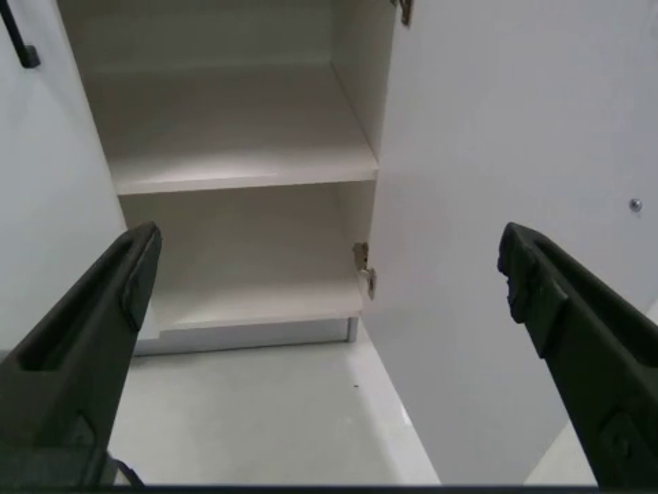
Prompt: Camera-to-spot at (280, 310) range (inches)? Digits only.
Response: 30.7

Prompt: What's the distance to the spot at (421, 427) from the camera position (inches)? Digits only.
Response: 24.6

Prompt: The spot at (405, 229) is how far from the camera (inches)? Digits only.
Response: 22.4

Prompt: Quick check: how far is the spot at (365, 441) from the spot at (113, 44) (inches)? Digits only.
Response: 35.0

